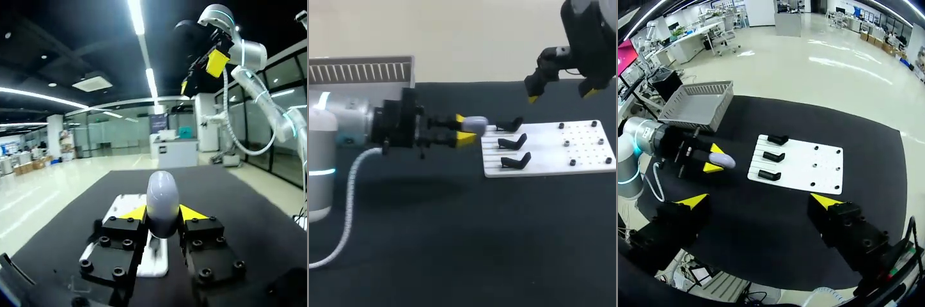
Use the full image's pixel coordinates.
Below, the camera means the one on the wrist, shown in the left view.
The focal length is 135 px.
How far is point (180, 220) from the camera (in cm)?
10.5
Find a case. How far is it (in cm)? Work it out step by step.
Pixel: (163, 200)
Edge pixels: (146, 204), (179, 204)
Size in the image = 179 - 146 = 33 px
Actual size ≈ 2.6 cm
Distance = focal length · actual size / size in the image = 135 · 2.6 / 33 = 10.6 cm
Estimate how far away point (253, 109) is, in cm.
277.8
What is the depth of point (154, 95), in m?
4.865
